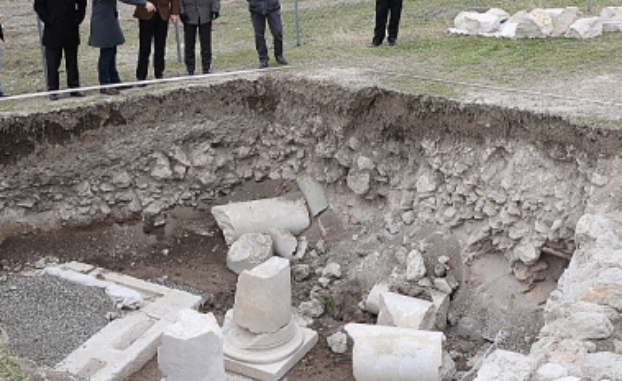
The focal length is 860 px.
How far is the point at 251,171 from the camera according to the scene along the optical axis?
12.6 metres

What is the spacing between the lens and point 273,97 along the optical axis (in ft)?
40.6

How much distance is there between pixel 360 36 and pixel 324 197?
162 inches

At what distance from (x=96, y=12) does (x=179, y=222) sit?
313 cm

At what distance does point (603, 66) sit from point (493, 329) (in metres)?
4.49

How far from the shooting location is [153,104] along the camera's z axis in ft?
38.8

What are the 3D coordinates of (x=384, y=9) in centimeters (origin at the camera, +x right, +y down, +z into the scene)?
(118, -290, 1363)

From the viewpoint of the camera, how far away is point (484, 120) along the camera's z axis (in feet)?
34.1

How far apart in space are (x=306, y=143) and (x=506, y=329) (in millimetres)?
4098

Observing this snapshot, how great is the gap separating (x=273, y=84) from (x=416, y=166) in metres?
2.55

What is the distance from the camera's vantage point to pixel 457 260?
34.2ft

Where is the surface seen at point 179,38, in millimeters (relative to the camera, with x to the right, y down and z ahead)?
(-2233, -2585, 14592)

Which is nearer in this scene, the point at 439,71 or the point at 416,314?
the point at 416,314

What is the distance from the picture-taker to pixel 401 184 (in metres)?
11.3

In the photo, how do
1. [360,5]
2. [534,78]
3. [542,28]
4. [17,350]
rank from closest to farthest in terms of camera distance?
[17,350] < [534,78] < [542,28] < [360,5]

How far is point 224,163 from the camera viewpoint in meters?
12.5

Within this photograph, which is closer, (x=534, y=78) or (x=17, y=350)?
(x=17, y=350)

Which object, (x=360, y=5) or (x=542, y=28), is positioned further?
(x=360, y=5)

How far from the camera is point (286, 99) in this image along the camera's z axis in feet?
40.2

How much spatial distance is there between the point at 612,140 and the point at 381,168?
3234 mm

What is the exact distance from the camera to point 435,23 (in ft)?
52.8

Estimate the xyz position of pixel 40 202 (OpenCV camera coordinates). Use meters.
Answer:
(-3.60, 0.16, 11.56)

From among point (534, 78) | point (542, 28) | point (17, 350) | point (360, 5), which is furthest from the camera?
point (360, 5)
